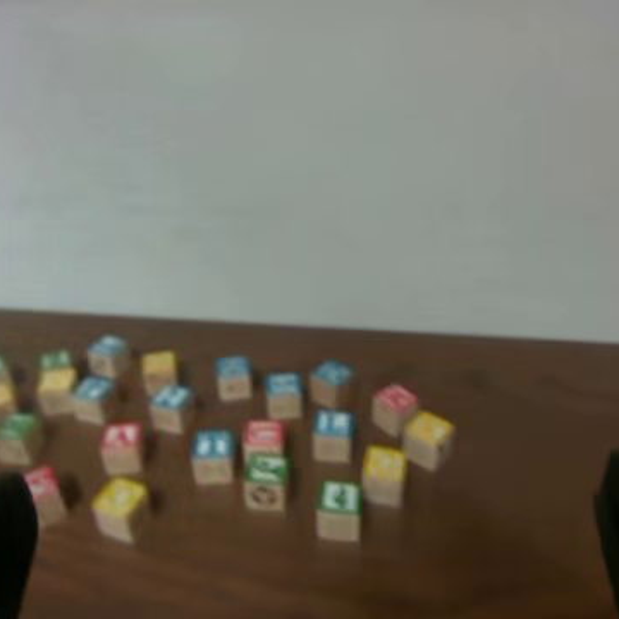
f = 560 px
Is the block @ (122,508) too broad to fit between fingers with a 80 millimeters opening? No
So if the block @ (122,508) were to go to where the cube @ (214,441) is, what's that move in the camera's left/right, up/down and forward/back? (in millimeters) Right 58 millimeters, up 36 millimeters, forward 57 millimeters
